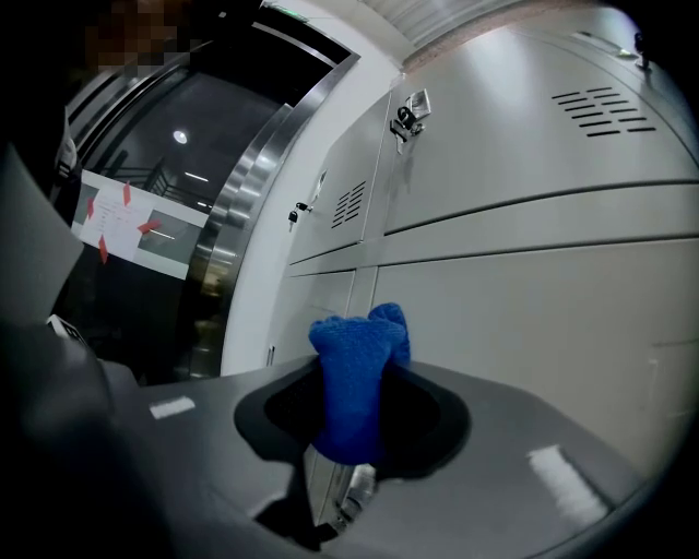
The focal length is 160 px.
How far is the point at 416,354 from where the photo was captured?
93 mm

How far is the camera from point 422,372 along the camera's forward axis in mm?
75

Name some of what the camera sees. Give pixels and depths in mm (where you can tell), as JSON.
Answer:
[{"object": "dark glass wall", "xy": [164, 219]}, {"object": "blue cloth", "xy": [355, 378], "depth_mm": 85}]

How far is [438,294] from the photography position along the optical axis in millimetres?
95

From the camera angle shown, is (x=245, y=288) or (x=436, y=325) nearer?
(x=436, y=325)

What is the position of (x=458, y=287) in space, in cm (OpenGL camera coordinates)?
(6.2, -0.7, -8.6)

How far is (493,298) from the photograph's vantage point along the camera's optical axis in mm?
69

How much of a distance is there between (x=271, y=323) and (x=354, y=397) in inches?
13.21

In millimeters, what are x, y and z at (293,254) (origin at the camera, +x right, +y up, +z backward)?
(-133, 50, -369)

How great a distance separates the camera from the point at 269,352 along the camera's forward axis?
0.314 meters

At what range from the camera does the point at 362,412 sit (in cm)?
7.9

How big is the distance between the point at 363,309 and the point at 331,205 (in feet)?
0.678

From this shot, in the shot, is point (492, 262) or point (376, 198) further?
point (376, 198)

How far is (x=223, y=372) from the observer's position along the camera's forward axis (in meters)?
0.296

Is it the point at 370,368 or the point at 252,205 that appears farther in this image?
the point at 252,205

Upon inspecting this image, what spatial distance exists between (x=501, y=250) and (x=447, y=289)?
0.126 feet

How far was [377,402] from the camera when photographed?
8.4 cm

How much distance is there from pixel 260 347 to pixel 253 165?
48.1 centimetres
